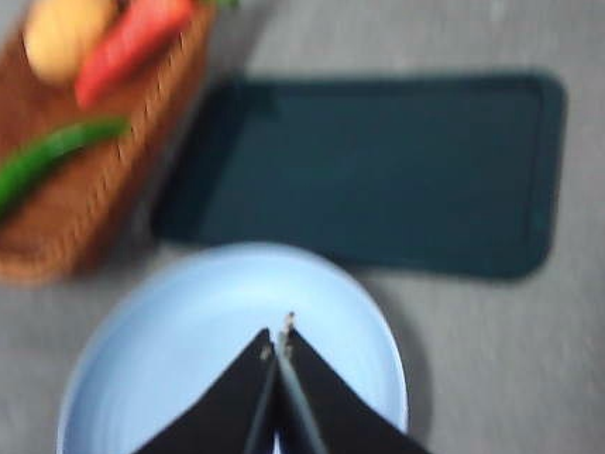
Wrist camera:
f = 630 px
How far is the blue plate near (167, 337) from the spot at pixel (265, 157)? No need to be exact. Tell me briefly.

The distance is about 0.15 m.

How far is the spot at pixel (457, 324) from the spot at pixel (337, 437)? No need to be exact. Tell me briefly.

The distance is about 0.29 m.

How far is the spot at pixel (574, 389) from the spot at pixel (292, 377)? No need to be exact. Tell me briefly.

The distance is about 0.27 m.

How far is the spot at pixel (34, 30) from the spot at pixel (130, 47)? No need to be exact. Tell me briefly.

The distance is about 0.08 m.

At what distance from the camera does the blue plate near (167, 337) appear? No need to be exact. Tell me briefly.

About 0.40 m.

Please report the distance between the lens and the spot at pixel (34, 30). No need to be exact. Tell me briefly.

Roughly 0.51 m from the viewpoint.

